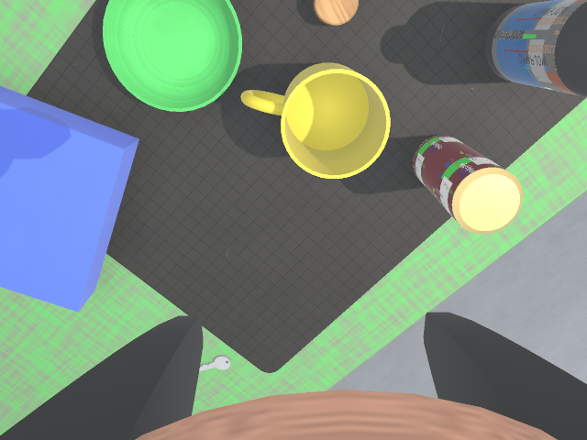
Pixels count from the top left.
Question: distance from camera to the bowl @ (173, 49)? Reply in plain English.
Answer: The camera is separated from the bowl @ (173, 49) by 445 mm.

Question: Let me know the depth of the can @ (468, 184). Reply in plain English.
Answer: The distance from the camera to the can @ (468, 184) is 357 mm.

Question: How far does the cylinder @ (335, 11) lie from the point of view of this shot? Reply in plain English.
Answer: By my estimate, the cylinder @ (335, 11) is 413 mm from the camera.

